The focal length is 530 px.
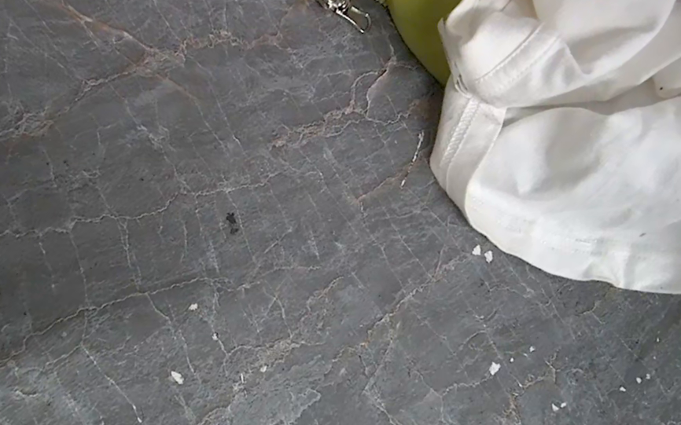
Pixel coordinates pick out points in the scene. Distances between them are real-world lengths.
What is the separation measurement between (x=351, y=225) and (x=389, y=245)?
0.021m

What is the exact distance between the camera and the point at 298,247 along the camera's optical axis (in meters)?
0.233

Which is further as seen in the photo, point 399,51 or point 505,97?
point 399,51

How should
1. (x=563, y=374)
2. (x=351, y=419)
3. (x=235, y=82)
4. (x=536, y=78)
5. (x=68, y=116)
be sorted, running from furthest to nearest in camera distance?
(x=563, y=374) → (x=536, y=78) → (x=235, y=82) → (x=351, y=419) → (x=68, y=116)

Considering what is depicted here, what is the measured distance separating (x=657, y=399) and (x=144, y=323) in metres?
0.270

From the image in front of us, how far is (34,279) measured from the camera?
0.173m

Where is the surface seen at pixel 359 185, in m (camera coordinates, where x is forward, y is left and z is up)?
(0.260, -0.006, 0.011)

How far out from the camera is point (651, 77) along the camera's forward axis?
287mm

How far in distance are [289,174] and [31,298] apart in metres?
0.121

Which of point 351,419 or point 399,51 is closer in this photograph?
point 351,419

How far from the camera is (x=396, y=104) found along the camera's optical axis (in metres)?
0.288

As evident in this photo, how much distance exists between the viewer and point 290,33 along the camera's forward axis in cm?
26.8

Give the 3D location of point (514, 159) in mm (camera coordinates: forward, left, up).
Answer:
(277, -76, 21)

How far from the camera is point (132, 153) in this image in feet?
0.680

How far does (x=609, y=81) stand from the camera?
0.274 meters

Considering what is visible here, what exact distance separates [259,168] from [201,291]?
6.0 centimetres

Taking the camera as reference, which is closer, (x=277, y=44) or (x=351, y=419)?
(x=351, y=419)

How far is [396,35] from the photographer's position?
303 millimetres

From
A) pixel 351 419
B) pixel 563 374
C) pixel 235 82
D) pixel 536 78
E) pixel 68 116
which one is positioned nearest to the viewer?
pixel 68 116

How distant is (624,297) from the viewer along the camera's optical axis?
0.328 metres

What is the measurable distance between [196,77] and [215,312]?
99 millimetres

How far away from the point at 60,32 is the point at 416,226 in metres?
0.180

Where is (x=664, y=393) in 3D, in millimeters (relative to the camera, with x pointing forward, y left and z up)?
(317, -164, -92)
